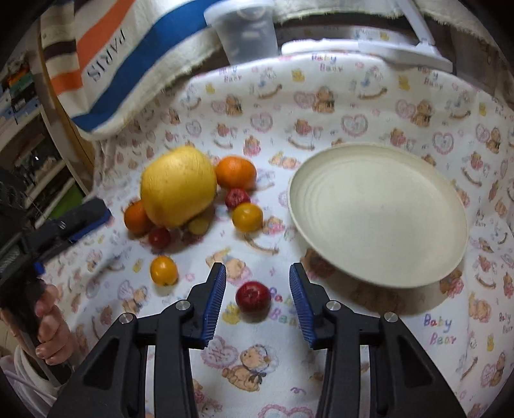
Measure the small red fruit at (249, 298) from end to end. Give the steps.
Real span ≈ 2.5 cm
Opposite edges: (236, 303), (270, 291)
Span in the image = √((270 - 236)² + (303 - 291)²) = 36 px
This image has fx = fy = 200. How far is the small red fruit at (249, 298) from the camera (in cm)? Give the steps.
Distance from the camera = focal length · real span / span in the image = 200 · 2.5 / 36 = 13.9 cm
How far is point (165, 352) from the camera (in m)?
0.048
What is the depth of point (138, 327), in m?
0.061
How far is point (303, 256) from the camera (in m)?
0.162
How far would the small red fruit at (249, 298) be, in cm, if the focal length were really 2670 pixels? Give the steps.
Distance from the camera = focal length · real span / span in the image = 2670 · 2.5 / 36 = 185.4 cm
